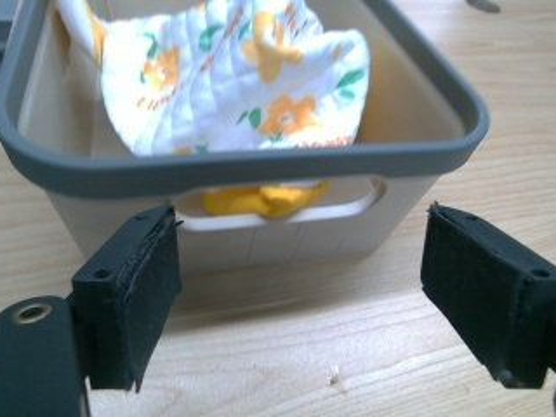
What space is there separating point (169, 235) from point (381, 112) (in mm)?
181

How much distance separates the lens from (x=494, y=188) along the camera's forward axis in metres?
0.28

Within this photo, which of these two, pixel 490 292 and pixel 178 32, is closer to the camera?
pixel 490 292

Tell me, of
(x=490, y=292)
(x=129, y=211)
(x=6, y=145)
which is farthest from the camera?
(x=129, y=211)

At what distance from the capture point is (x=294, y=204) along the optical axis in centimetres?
15.5

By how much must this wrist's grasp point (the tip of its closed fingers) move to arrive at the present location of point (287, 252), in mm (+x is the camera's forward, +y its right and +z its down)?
(80, 0, 15)

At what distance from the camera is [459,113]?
179 mm

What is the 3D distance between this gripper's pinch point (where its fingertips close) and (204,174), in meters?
0.04

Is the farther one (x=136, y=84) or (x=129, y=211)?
(x=136, y=84)

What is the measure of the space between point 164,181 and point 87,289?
6.1cm

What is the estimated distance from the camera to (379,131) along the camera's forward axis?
0.24 m

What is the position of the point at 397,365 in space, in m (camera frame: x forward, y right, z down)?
(0.182, 0.057, 0.075)

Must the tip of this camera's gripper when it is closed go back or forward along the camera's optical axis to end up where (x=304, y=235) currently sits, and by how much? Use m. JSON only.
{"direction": "forward", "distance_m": 0.064}

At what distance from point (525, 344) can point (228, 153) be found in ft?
0.30

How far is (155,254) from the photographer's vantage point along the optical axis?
0.08m

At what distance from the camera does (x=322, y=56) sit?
0.17 meters

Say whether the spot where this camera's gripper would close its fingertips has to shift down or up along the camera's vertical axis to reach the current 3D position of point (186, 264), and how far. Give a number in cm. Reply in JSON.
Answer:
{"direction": "down", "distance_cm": 2.0}

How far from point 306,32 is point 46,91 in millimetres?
119

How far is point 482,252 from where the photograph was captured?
3.14 inches

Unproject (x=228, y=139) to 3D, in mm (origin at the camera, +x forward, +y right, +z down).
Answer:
(168, -22, -31)

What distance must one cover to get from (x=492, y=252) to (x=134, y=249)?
2.85 inches

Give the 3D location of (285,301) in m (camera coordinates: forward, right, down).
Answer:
(0.193, 0.004, 0.047)

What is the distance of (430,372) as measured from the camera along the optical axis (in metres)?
0.18

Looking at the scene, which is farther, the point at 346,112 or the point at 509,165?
the point at 509,165

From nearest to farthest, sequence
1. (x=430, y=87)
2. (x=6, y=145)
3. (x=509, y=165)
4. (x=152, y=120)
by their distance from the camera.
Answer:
1. (x=6, y=145)
2. (x=152, y=120)
3. (x=430, y=87)
4. (x=509, y=165)

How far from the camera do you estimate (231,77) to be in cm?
15.0

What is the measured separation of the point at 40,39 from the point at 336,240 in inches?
6.51
